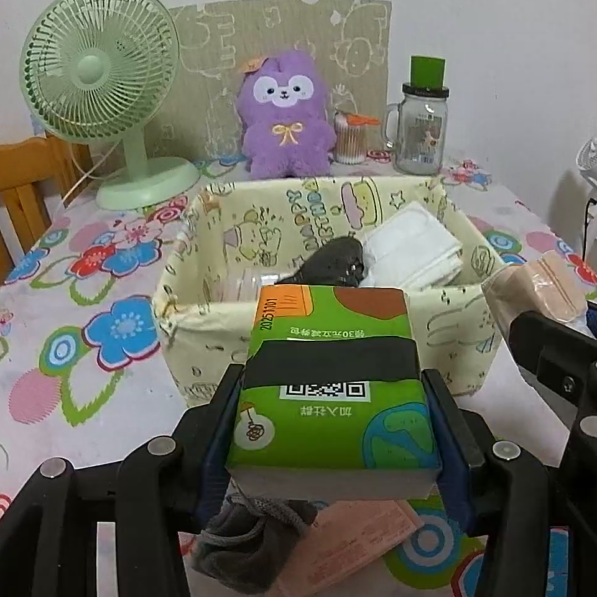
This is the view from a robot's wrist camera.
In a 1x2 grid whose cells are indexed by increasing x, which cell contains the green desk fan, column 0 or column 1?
column 0

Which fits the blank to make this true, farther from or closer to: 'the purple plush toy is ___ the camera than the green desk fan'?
farther from

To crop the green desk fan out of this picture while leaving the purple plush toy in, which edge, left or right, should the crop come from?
left

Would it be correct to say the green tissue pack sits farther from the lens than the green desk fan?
no

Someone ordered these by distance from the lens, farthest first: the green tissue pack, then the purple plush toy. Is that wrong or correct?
wrong

